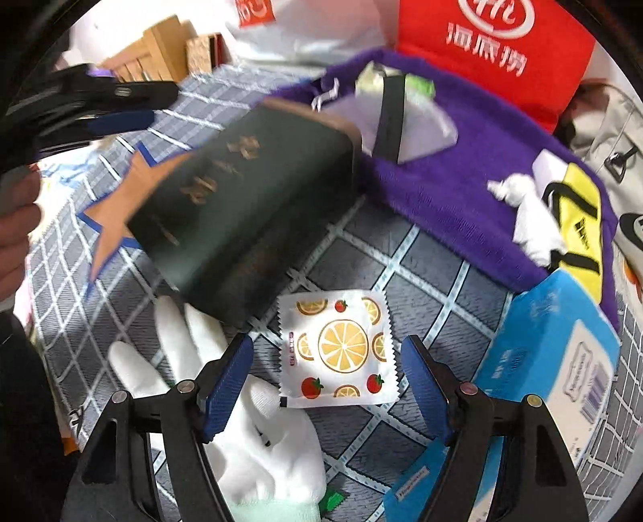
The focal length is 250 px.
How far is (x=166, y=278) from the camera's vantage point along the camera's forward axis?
0.087 metres

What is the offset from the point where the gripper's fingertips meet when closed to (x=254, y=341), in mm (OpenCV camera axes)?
(-43, 3, 7)

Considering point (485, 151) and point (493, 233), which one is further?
point (485, 151)

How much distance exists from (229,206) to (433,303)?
124mm

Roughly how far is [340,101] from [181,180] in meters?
0.156

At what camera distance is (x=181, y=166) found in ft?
0.364

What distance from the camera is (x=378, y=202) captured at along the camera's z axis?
16.4 centimetres

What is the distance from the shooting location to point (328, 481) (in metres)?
0.104

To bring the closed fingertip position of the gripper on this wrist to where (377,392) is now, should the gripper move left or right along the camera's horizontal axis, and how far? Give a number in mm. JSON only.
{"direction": "right", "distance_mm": 25}

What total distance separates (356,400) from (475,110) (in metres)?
0.306

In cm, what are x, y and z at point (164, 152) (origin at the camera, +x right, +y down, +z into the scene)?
(-17.8, -13.2, 20.4)

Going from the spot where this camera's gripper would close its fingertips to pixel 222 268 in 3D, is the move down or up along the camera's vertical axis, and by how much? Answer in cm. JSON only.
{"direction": "up", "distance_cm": 3.8}

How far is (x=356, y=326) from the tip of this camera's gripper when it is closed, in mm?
17

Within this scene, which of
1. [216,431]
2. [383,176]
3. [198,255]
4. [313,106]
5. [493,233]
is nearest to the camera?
[216,431]

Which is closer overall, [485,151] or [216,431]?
[216,431]

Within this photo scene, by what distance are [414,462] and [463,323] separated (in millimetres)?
90

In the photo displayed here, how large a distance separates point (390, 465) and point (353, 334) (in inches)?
3.30

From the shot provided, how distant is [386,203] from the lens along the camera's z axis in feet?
0.510

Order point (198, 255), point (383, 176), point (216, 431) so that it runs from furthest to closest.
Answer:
point (383, 176)
point (198, 255)
point (216, 431)

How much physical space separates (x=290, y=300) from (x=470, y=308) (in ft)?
0.367

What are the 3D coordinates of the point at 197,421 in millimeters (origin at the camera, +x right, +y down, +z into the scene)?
(-40, 46, 58)

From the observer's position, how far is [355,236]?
0.157 metres

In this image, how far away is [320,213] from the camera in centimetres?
13.5

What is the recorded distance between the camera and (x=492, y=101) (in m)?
0.180

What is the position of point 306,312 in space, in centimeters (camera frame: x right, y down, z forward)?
(-1.1, 2.2, 13.4)

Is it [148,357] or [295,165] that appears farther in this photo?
[148,357]

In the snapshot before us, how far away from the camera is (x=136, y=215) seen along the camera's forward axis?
0.101 meters
